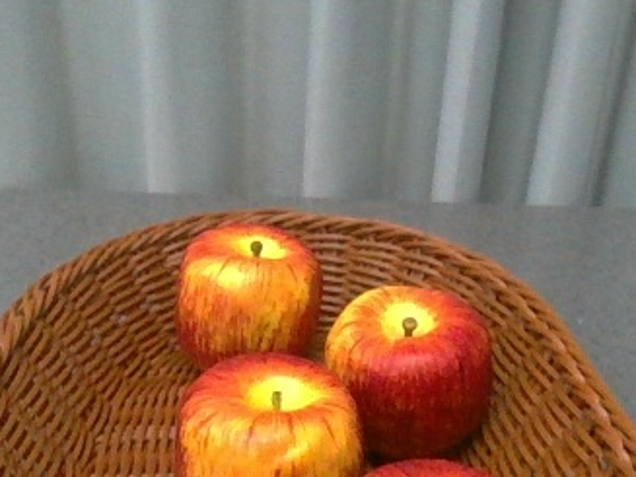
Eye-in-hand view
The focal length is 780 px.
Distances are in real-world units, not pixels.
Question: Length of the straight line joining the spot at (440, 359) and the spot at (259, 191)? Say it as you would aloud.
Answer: Forty-three centimetres.

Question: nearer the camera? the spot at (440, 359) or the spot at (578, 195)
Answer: The spot at (440, 359).

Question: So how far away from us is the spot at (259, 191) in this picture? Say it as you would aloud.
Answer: Seventy centimetres.

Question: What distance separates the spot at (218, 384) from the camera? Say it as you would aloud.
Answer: Twenty-seven centimetres.

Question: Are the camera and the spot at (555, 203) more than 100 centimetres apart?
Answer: No.

